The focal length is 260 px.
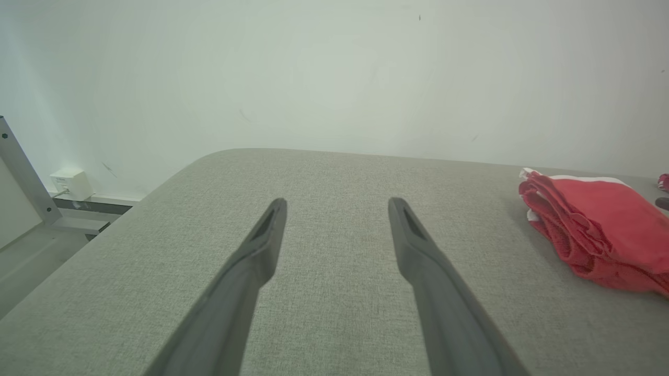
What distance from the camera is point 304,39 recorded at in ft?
1.737

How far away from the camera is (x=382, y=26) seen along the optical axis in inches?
19.95

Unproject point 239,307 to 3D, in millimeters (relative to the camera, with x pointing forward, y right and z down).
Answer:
(66, -25, 33)

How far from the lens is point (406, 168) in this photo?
0.408m

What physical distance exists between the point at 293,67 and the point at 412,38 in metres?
0.254

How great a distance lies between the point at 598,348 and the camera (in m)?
0.177

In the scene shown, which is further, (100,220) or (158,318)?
(100,220)

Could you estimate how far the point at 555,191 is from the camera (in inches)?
9.95

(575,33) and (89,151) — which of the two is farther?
(89,151)

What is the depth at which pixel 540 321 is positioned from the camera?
0.194 meters

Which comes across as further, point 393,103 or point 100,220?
point 100,220

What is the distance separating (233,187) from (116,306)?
182 millimetres

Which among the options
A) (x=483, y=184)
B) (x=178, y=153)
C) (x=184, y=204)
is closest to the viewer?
(x=184, y=204)

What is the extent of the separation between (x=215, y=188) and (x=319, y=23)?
1.277 ft

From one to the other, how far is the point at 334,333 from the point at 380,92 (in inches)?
19.64

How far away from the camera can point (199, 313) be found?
6.0cm

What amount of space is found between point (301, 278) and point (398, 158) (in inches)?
11.50

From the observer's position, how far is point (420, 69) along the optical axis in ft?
1.763

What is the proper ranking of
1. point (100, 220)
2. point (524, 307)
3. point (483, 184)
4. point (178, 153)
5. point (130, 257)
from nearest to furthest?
point (524, 307) < point (130, 257) < point (483, 184) < point (178, 153) < point (100, 220)

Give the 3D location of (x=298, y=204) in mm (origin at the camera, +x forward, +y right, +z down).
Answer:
(312, -42, 29)

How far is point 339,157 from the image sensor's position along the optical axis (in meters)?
0.447

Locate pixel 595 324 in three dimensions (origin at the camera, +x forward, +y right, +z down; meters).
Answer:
(0.191, 0.209, 0.115)

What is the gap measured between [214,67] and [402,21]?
1.359 feet
